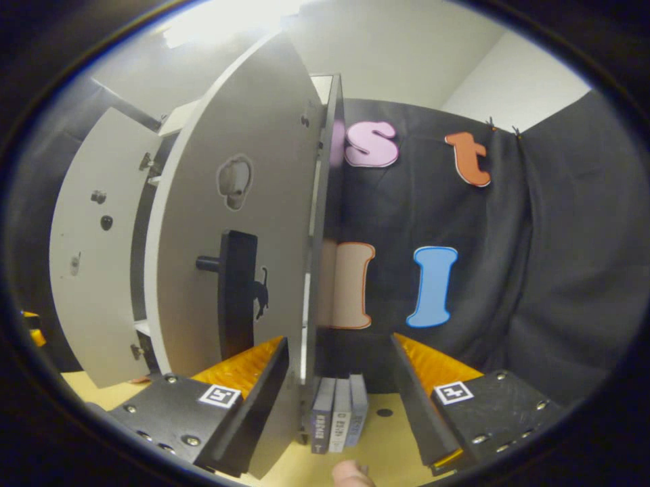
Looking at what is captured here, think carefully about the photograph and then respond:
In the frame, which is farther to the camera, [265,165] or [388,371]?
[388,371]

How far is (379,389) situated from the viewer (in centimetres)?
63.9

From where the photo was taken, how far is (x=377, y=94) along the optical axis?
1.482 m

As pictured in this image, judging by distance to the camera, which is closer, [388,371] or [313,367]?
[313,367]

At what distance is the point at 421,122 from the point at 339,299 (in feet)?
2.681

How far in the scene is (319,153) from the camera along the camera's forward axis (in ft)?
1.152

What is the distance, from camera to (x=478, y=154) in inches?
24.51

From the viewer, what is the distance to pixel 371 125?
0.693 metres

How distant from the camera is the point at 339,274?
66.8cm

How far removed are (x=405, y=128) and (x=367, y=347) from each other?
0.914 meters

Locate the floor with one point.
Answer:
(389, 439)

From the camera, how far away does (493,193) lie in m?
0.607

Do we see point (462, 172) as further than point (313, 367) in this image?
Yes

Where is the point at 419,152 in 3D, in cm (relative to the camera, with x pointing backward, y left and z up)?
(-65.9, -33.1, 37.1)

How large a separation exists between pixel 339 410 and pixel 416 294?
1.522 ft

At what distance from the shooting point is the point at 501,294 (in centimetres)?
58.1

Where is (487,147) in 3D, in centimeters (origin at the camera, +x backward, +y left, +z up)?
(-62.2, -65.3, 45.4)

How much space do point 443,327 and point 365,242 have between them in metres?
0.435
